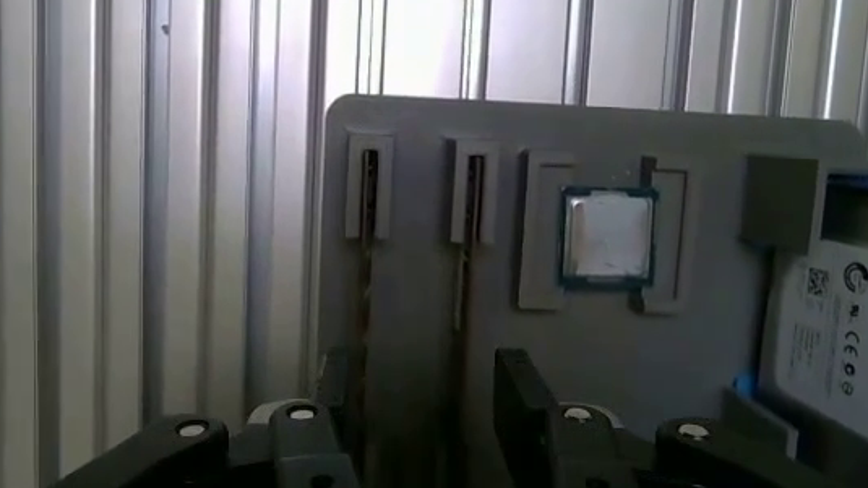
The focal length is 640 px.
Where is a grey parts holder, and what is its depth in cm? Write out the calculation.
Position in the image: (448, 278)
Opposite edges: (320, 308), (756, 330)
Size in the image = √((756 − 320)² + (330 − 308)²) = 437 px
True size ≈ 16.9 cm
Distance = focal length × true size ÷ size in the image = 640 × 16.9 ÷ 437 = 24.8 cm
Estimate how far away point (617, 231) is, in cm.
23.0
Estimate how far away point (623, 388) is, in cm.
24.8
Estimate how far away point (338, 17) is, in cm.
23.8
